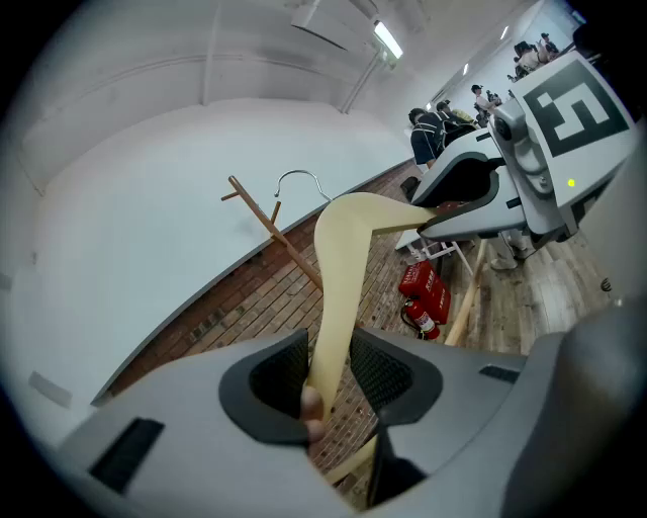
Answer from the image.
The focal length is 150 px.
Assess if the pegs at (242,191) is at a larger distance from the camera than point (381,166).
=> No
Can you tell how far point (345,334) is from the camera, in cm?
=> 9.2 cm
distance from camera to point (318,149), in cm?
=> 122.7 cm
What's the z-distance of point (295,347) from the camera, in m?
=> 0.084 m
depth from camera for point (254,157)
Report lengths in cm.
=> 88.2 cm
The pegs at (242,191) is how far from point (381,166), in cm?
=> 173.0 cm
